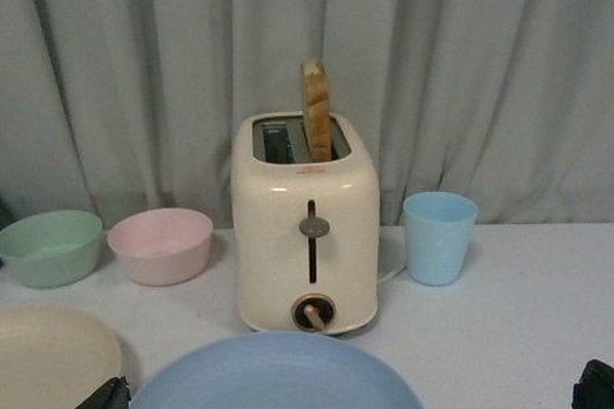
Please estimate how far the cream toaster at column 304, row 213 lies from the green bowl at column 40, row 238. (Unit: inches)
15.4 in
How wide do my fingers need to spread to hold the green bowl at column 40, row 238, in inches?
4.2 in
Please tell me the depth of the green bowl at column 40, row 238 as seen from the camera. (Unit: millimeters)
677 mm
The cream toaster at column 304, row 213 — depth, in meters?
0.449 m
